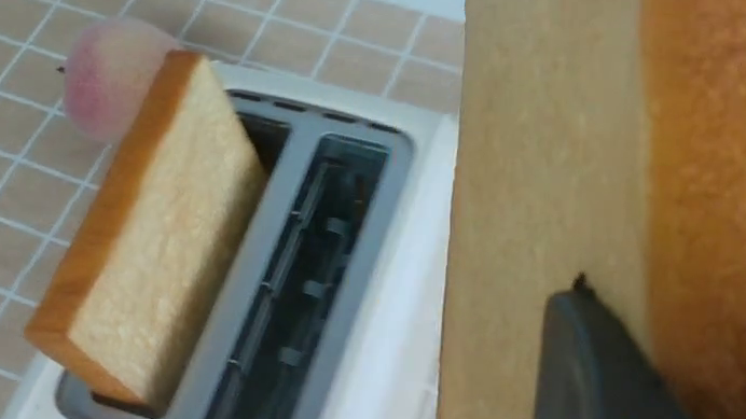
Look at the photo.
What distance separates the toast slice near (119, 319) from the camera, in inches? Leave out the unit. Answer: 12.2
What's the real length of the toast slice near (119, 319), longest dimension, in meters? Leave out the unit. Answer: 0.108
